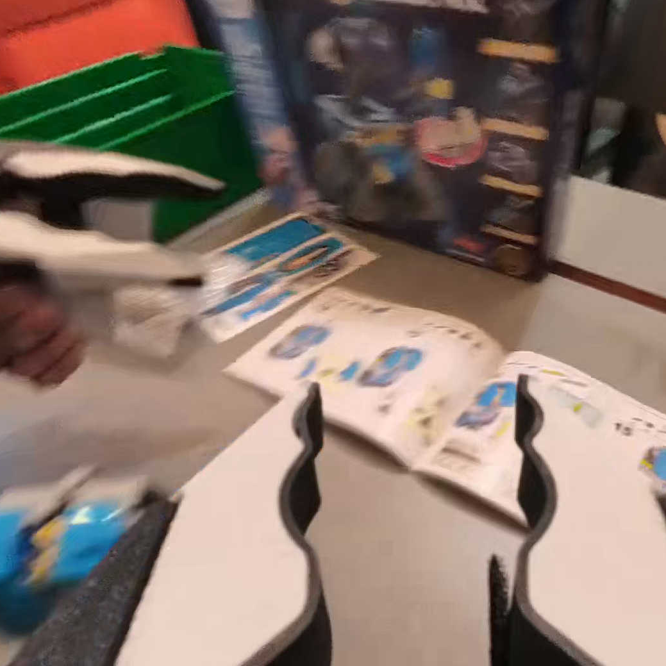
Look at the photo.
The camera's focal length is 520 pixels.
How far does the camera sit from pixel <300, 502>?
9.8 cm from the camera.
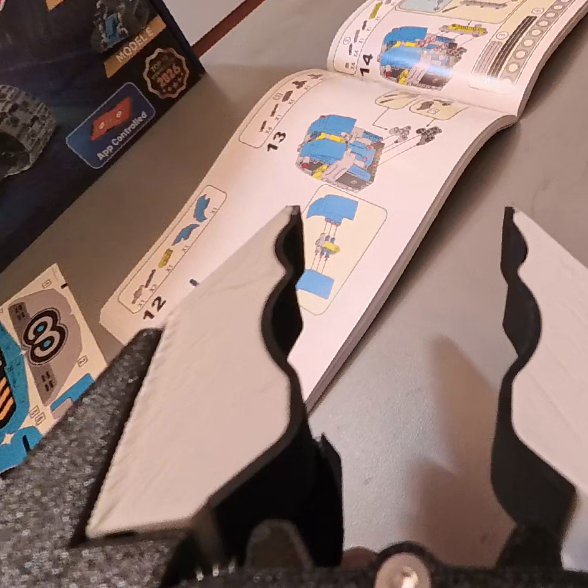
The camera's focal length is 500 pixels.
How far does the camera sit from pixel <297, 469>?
7.6 cm from the camera.
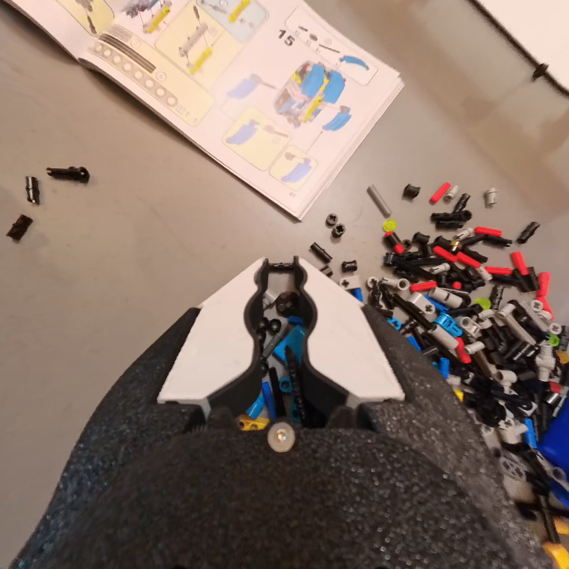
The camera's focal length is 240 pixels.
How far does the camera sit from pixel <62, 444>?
14.2 cm from the camera.
